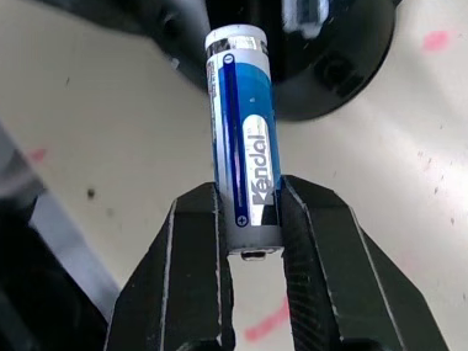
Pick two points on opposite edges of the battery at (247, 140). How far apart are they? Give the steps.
Actual span ≈ 1.4 cm
Edges: (212, 144), (277, 138)
Span in pixels = √((277 - 212)² + (144 - 138)²) = 65 px
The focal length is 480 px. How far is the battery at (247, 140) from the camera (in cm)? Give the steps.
Distance from the camera = focal length × actual span / span in pixels = 480 × 1.4 / 65 = 10.3 cm
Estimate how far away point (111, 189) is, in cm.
16.5
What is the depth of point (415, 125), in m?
0.127
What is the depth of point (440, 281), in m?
0.129
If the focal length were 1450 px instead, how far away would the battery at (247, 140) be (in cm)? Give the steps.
Distance from the camera = focal length × actual span / span in pixels = 1450 × 1.4 / 65 = 31.2 cm
